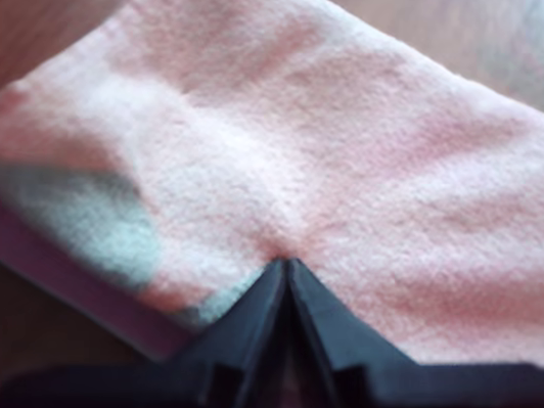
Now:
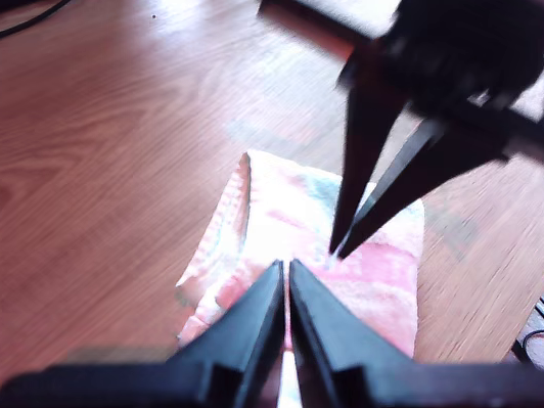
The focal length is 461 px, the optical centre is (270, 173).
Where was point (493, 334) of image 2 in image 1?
out of view
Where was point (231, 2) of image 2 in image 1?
out of view
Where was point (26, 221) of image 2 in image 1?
out of view
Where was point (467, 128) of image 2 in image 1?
out of view
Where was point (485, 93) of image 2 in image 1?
out of view
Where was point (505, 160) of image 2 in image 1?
out of view
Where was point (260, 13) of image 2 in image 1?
out of view
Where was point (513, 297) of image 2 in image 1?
out of view
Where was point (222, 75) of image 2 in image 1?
out of view
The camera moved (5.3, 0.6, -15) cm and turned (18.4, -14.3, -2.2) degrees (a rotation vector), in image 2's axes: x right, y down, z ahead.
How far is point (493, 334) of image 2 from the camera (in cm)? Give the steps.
Match in image 1: out of view, so can't triangulate
Depth ≈ 26.7 cm
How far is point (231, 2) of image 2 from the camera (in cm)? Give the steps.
Match in image 1: out of view, so can't triangulate
Depth ≈ 44.5 cm
